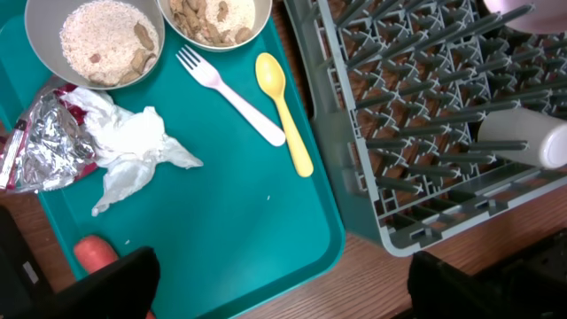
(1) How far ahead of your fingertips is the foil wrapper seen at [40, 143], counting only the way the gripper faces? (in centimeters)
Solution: Around 18.2 cm forward.
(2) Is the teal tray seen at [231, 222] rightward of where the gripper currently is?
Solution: no
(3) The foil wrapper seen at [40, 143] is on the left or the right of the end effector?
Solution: Left, I think.
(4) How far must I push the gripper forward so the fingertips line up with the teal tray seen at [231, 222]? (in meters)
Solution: 0.213 m more.
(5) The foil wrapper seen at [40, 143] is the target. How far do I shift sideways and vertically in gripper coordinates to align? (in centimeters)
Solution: Go 23.4 cm left and 3.4 cm down.
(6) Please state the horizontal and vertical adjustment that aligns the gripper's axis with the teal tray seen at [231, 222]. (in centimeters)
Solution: The gripper should go 6.4 cm left and 15.2 cm down.
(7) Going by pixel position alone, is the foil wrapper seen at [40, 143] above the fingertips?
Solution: Yes.
